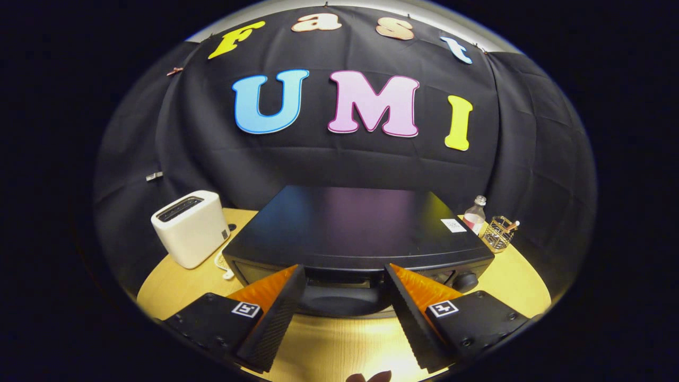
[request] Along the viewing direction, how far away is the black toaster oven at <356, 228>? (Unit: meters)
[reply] 0.204
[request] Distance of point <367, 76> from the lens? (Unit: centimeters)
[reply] 49.6
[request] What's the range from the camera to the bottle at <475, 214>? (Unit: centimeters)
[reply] 34.6
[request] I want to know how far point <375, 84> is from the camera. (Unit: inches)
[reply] 20.2
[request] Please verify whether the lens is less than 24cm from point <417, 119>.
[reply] No
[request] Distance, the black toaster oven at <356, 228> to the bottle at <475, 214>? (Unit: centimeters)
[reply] 34.8
